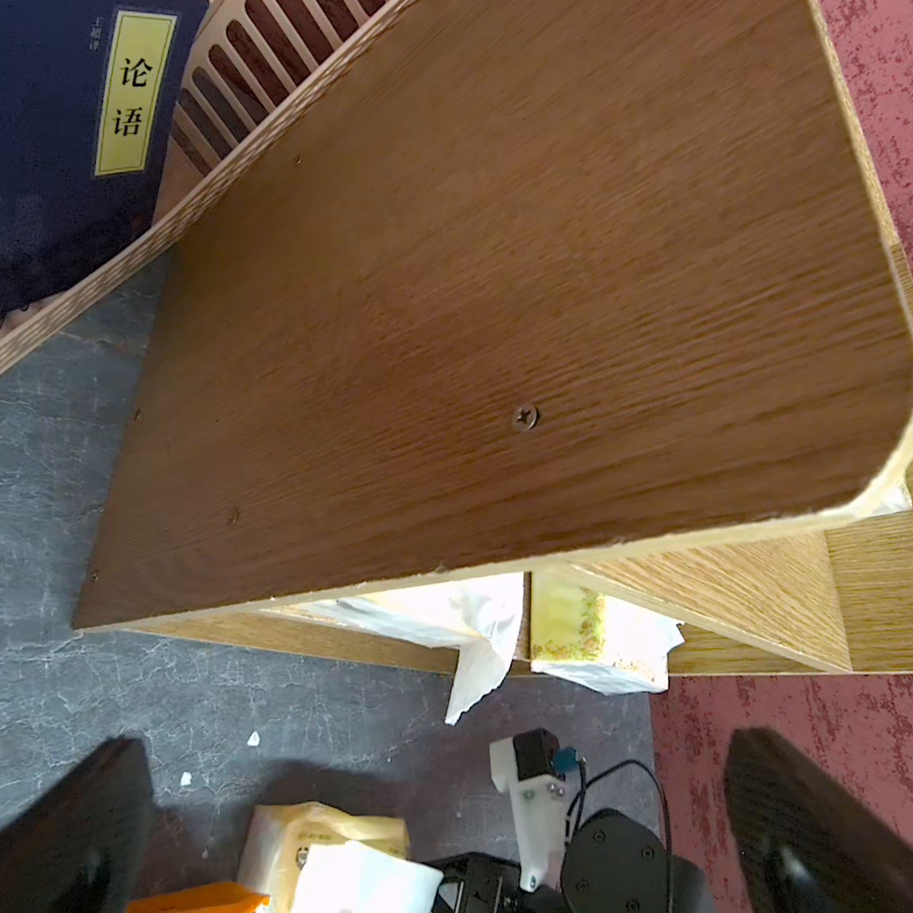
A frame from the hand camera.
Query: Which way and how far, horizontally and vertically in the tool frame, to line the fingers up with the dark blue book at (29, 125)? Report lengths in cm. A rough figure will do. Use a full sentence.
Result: To center the dark blue book at (29, 125) on the tool axis, the gripper moves 20 centimetres to the left and 7 centimetres up.
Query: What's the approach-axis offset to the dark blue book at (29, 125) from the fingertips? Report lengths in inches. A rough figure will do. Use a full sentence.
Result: Along the gripper's pointing direction, the dark blue book at (29, 125) lies ahead of the fingertips by 10 inches.
